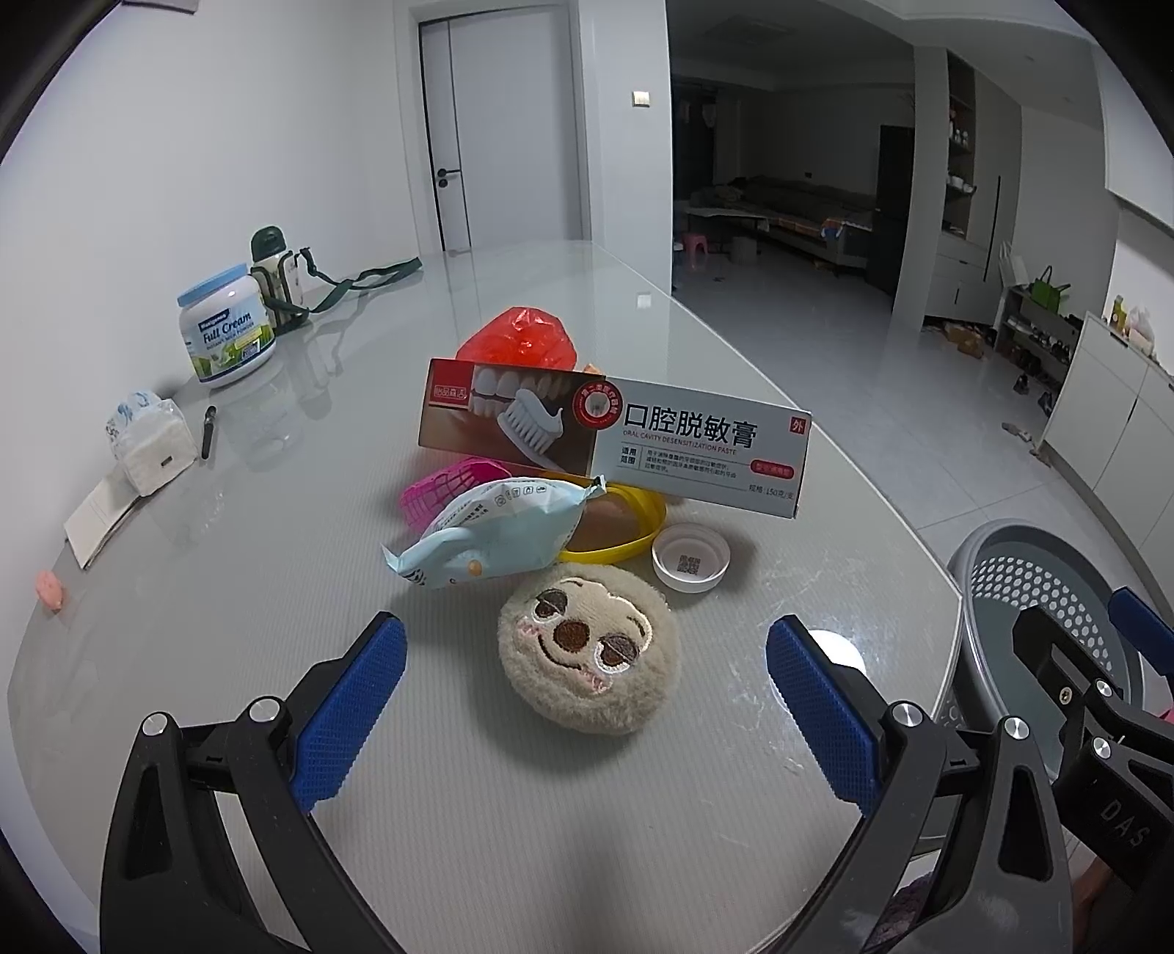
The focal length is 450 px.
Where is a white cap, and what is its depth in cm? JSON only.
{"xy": [690, 560], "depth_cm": 23.0}
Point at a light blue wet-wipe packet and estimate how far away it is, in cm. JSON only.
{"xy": [492, 540], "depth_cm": 18.4}
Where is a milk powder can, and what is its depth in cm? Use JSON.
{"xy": [228, 335], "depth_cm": 44.8}
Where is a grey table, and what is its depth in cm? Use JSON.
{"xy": [221, 588], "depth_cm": 22.6}
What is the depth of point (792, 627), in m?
0.100
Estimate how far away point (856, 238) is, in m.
3.274
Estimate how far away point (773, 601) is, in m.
0.213
